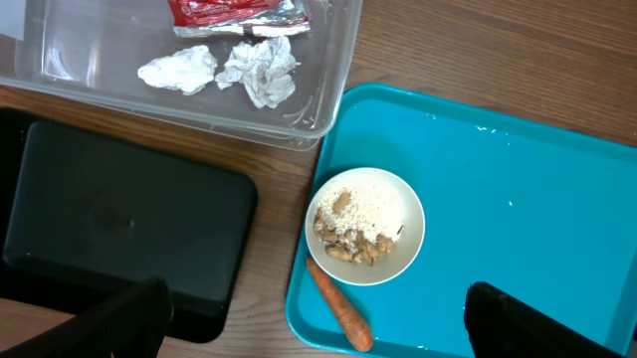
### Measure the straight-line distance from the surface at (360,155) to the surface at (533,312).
293 mm.

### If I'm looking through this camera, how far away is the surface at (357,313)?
362 mm.

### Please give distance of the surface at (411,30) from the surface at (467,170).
168 mm.

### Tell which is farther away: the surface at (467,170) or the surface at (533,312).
The surface at (467,170).

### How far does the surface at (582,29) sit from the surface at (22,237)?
662 mm.

